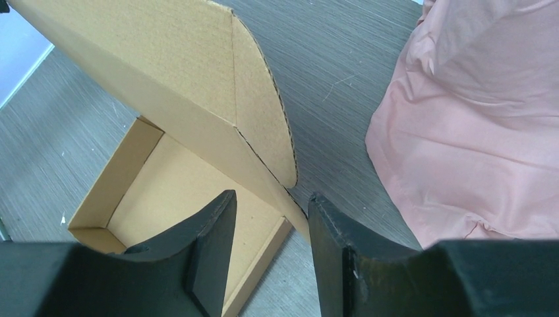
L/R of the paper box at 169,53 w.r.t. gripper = Left.
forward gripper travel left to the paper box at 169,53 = 48 millimetres.
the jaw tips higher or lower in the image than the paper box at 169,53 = Lower.
